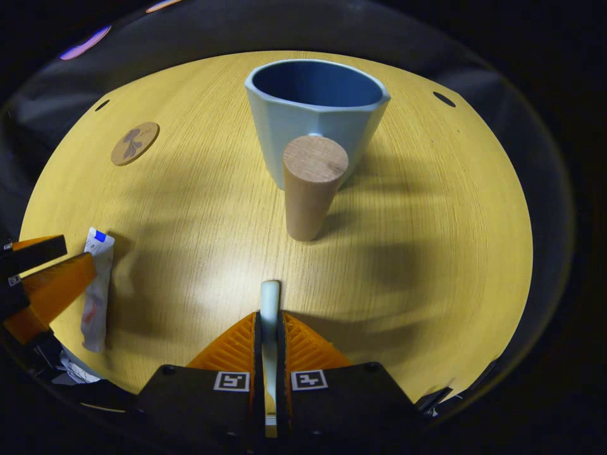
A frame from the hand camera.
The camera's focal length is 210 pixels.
Which has more distance from the camera: the surface at (97, 279) or the surface at (394, 149)?
The surface at (394, 149) is further.
I'd like the distance from the camera to the surface at (169, 95). Roughly is fine.
Approximately 9 inches.
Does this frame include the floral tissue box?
No
Along the viewing direction, how far away is the cup? Roughly is fine. If it isn't there, say 'NOT_FOUND'.
Somewhere near 3 inches.
